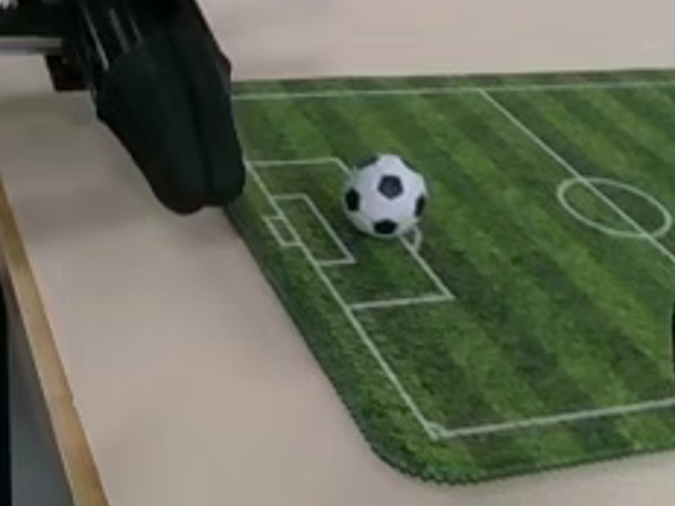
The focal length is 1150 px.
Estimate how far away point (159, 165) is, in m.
0.29
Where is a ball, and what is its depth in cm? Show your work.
Pixel: (387, 194)
Edges: (387, 156), (387, 238)
Span in the image = 238 - 156 = 82 px
True span ≈ 2.2 cm
Depth = focal length * true span / span in the image = 1150 * 2.2 / 82 = 30.9 cm
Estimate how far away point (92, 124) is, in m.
0.36
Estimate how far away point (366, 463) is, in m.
0.23
